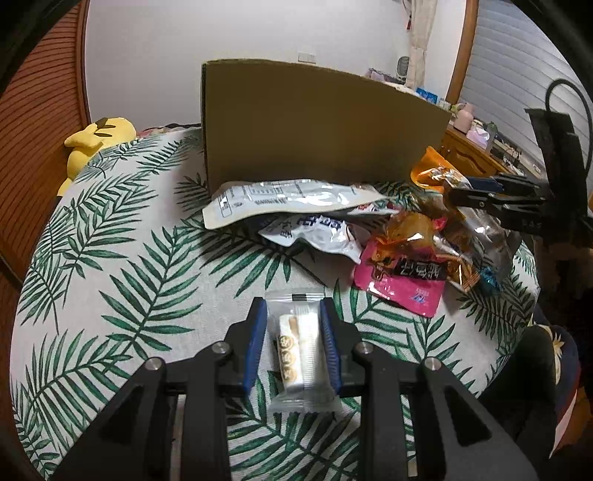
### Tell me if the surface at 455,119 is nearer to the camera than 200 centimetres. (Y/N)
Y

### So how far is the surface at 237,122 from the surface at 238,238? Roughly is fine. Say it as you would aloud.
Nine centimetres

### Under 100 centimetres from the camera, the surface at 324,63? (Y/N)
N

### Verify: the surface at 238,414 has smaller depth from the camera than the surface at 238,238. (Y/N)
Y

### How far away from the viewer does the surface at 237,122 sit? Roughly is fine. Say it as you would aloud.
Sixteen centimetres

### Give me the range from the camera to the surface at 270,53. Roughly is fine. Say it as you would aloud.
One hundred thirty-eight centimetres

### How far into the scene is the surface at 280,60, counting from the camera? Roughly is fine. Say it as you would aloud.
One hundred forty-five centimetres

